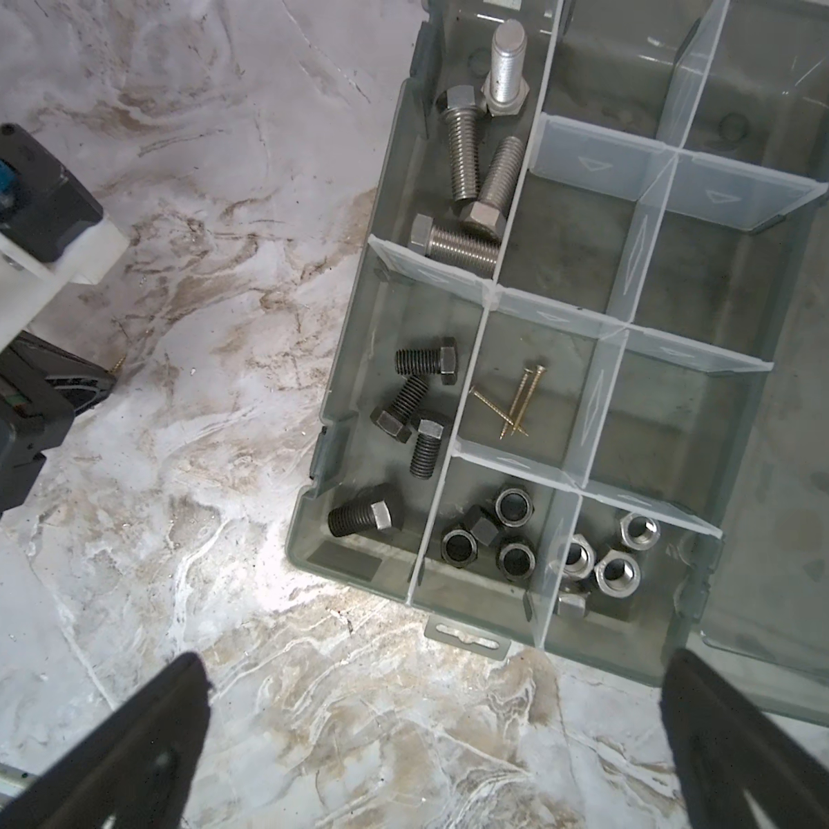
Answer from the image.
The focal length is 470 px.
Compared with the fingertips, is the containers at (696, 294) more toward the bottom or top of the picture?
top
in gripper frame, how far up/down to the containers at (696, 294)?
0.026 m up
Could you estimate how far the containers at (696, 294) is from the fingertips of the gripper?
0.243 m
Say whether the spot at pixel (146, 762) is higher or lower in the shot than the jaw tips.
lower
